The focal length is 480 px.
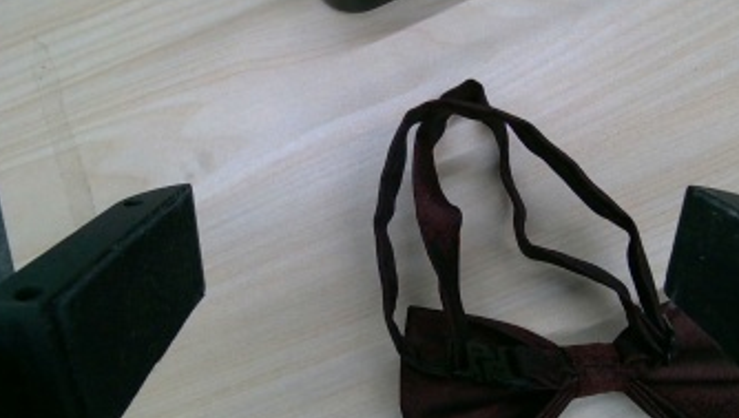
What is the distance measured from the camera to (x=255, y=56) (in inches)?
7.70

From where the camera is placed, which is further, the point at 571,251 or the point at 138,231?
the point at 571,251

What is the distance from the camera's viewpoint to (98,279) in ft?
0.22

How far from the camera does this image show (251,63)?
195 millimetres

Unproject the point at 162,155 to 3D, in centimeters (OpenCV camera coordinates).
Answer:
(-8.0, -2.1, 19.3)

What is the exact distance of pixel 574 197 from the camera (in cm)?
16.8

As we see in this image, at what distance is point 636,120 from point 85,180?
212mm

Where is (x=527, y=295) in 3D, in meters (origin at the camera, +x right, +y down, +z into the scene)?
(0.055, 0.030, 0.164)

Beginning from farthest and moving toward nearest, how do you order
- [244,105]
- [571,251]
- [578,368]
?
[244,105]
[571,251]
[578,368]

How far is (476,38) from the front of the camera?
18.4 centimetres

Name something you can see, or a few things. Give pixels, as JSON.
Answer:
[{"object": "bow tie", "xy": [552, 390]}]

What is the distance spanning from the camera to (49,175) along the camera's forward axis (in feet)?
0.65

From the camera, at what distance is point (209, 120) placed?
19.3 cm

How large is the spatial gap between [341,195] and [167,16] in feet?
0.36

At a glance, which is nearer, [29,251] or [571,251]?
[571,251]

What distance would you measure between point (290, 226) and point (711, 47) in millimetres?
172

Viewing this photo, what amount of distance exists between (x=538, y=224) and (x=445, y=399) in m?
0.07

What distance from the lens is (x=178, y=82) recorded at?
0.20m
